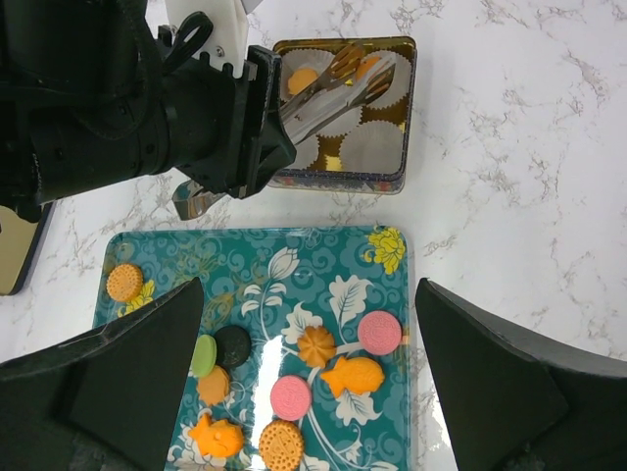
Relative to the camera, where is the white paper cup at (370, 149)? Axes are x right, y down, z forward; units are cm.
6.8, -10.0, 44.1
